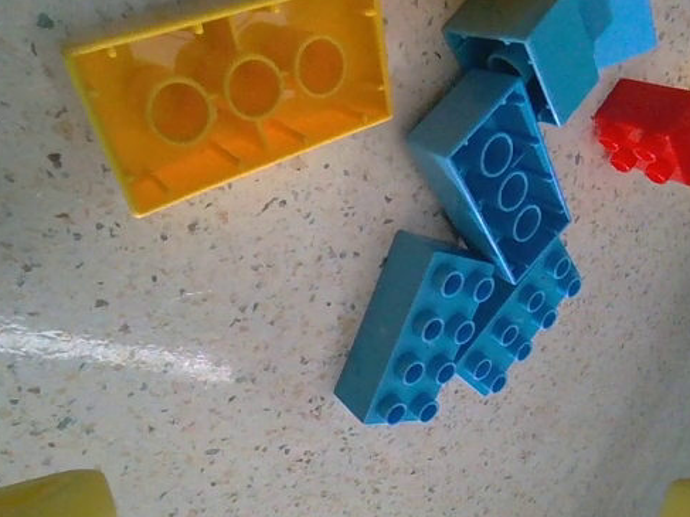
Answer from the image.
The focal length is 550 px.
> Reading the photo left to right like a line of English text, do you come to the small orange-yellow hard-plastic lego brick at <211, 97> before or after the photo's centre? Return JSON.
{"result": "before"}
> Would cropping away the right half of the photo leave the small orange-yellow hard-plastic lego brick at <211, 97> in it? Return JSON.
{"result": "yes"}
